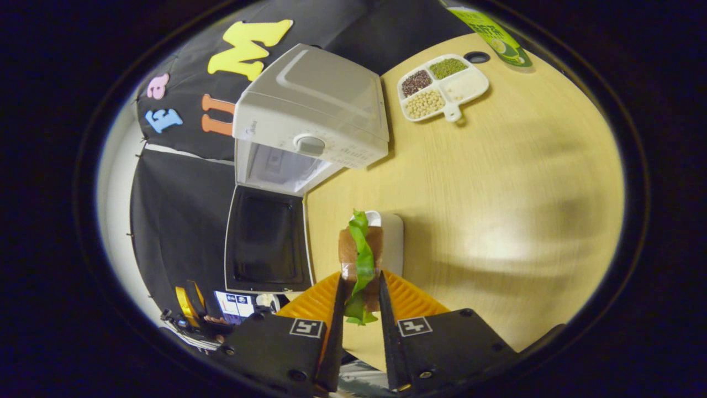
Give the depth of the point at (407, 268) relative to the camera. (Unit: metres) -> It's 0.208 metres away.
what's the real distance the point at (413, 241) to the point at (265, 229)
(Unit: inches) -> ~16.4 inches
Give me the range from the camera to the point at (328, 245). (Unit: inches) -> The point at (328, 245) sits about 15.8 inches away.
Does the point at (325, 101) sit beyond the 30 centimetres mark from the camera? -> No
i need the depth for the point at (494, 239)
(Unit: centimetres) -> I'd estimate 12.8 centimetres.
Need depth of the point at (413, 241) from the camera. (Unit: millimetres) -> About 211 millimetres from the camera.
